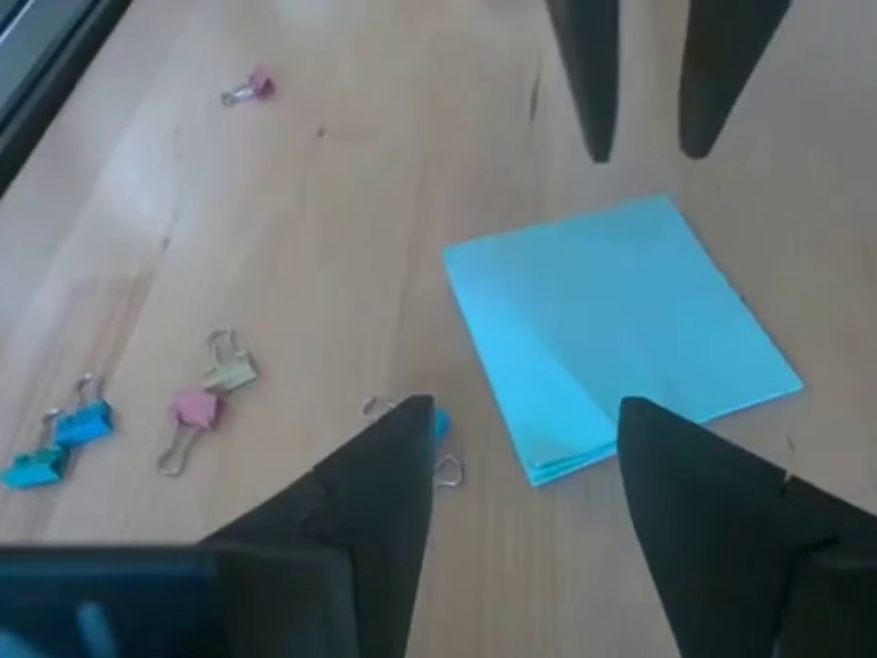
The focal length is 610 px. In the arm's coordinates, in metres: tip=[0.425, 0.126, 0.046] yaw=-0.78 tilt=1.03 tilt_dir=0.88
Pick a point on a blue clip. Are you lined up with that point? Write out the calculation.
Blue clip: pixel (83, 425)
Spot straight below the gripper: (538, 539)
Error right in the picture ~ -0.129 m
Error up in the picture ~ 0.036 m
Picture right, in the arm's axes = (cos(yaw), sin(yaw)) = (cos(-0.78), sin(-0.78)) = (0.711, -0.703)
Picture up, in the arm's axes = (-sin(yaw), cos(yaw)) = (0.703, 0.711)
Move = error right * picture right + error up * picture up = -0.129 * (0.711, -0.703) + 0.036 * (0.703, 0.711) = (-0.066, 0.116) m
Target = tip + move = (0.425, 0.126) + (-0.066, 0.116) = (0.359, 0.242) m
Distance to move = sqrt((-0.066)**2 + 0.116**2) = 0.133 m
Lined up (within 0.02 m)? 0.133 >= 0.02, so no
